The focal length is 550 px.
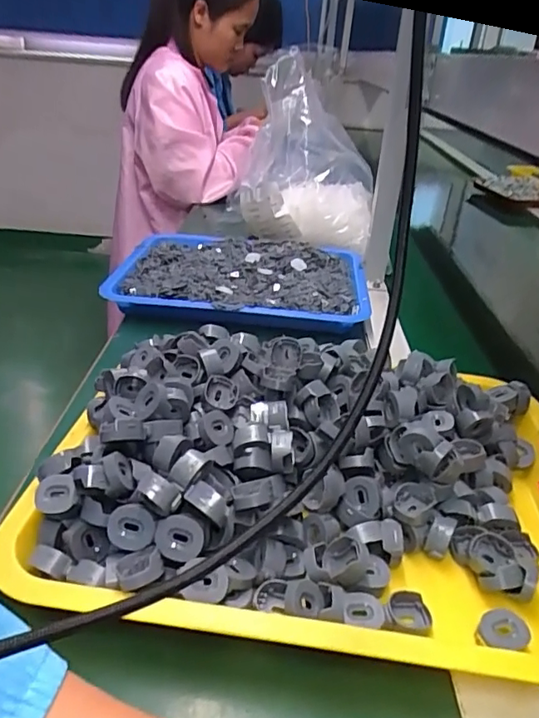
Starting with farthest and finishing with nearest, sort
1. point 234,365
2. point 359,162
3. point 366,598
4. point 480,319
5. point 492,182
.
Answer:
point 480,319 > point 492,182 > point 359,162 > point 234,365 > point 366,598

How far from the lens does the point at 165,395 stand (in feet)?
1.250

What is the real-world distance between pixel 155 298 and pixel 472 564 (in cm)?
44.7

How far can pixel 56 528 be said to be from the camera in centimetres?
34.4

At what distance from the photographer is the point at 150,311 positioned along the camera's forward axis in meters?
0.655

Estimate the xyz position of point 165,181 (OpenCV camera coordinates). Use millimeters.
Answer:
(-224, -381, 1173)

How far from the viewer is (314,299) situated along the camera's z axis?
2.157 ft

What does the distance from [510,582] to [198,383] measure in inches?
9.67

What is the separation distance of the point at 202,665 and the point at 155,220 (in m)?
1.186

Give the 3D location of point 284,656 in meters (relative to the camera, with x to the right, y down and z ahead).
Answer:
(0.008, 0.169, 0.310)

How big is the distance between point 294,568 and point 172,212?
1084 mm

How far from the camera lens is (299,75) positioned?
798 millimetres

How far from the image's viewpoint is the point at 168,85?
112.6 cm

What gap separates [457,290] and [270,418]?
1.487m

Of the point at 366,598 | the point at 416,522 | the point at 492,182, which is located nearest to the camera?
the point at 366,598

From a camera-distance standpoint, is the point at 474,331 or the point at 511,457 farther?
the point at 474,331

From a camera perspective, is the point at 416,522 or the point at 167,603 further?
the point at 416,522

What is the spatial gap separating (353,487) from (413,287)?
4.746 feet

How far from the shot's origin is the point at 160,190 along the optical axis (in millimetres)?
1215

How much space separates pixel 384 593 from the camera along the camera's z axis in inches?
13.16

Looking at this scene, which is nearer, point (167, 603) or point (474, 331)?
point (167, 603)

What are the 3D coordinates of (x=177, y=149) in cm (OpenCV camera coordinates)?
(-19.0, -43.5, 113.1)

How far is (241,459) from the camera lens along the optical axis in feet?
1.215
